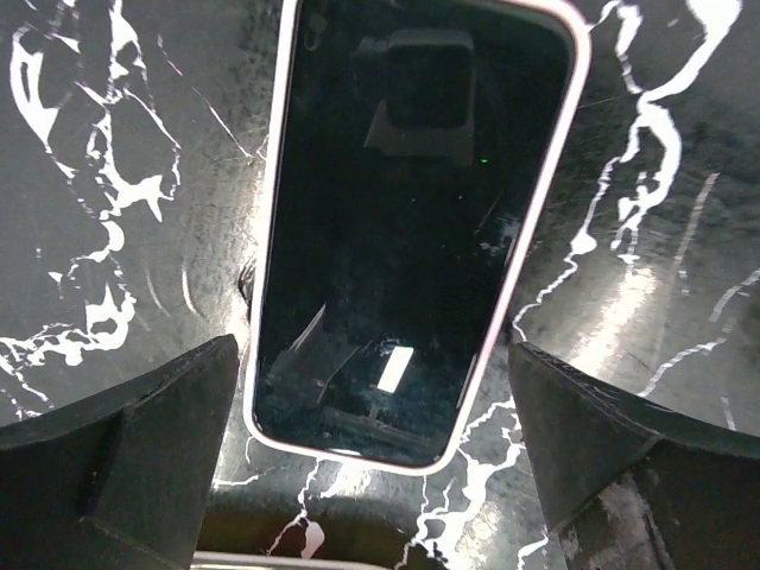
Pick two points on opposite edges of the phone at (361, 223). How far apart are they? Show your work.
Physical span ≈ 7.9 cm
Edges: (264, 213), (528, 242)
Apparent span = √((528 − 264)² + (242 − 213)²) = 266 px
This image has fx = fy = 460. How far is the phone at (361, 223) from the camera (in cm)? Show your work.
Distance = focal length × physical span ÷ apparent span = 460 × 7.9 ÷ 266 = 13.7 cm
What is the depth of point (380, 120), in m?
0.127
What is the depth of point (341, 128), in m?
0.128
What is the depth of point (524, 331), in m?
0.154
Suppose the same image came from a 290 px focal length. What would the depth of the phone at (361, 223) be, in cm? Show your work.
Distance = focal length × physical span ÷ apparent span = 290 × 7.9 ÷ 266 = 8.6 cm
